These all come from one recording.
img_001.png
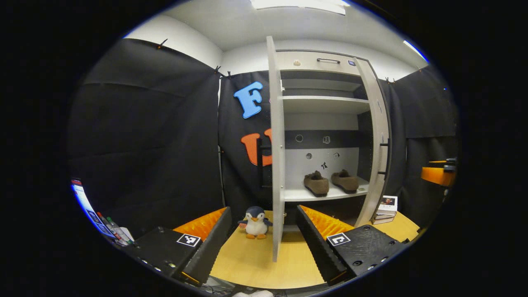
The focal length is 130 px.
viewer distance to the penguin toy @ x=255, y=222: 63.2 centimetres
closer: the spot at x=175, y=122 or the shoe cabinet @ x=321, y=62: the shoe cabinet @ x=321, y=62
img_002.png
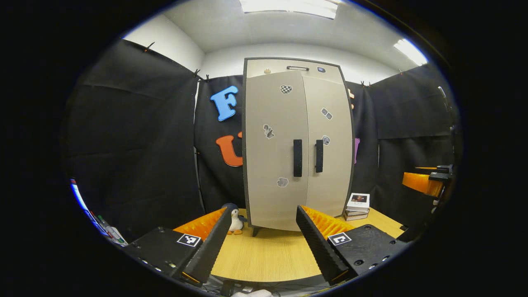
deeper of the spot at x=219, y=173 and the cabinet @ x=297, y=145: the spot at x=219, y=173
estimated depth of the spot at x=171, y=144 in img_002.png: 77.3 centimetres
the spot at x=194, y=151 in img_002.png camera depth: 107.5 centimetres
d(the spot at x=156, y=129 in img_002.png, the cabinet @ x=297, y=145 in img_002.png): 84.9 centimetres
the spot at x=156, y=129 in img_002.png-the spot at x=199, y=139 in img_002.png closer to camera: the spot at x=156, y=129 in img_002.png
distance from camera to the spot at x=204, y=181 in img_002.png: 110.5 centimetres
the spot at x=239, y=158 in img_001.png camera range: 108.9 centimetres
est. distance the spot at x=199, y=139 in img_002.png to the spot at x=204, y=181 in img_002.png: 43.8 centimetres
